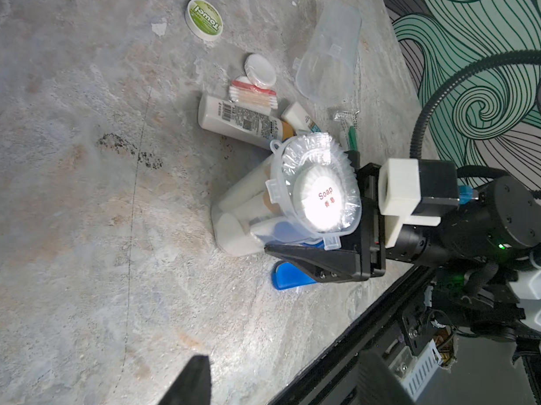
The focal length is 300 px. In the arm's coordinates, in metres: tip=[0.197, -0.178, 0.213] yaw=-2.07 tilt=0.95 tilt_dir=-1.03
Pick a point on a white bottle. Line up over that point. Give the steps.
White bottle: at (229, 120)
Where the gripper would land: (143, 321)
Error right in the image ≈ 0.056 m
Error up in the image ≈ 0.191 m
Image right, in the arm's axes = (cos(yaw), sin(yaw)) = (cos(-2.07), sin(-2.07)) = (-0.479, -0.878)
Image up, in the arm's axes = (-sin(yaw), cos(yaw)) = (0.878, -0.479)
Move = error right × image right + error up × image up = 0.056 × (-0.479, -0.878) + 0.191 × (0.878, -0.479) = (0.141, -0.141) m
Goal = tip + move = (0.197, -0.178) + (0.141, -0.141) = (0.338, -0.319) m
Length of the move = √(0.141² + (-0.141)²) = 0.199 m
Lined up before the move (within 0.02 m)? 0.199 ≥ 0.02, so no
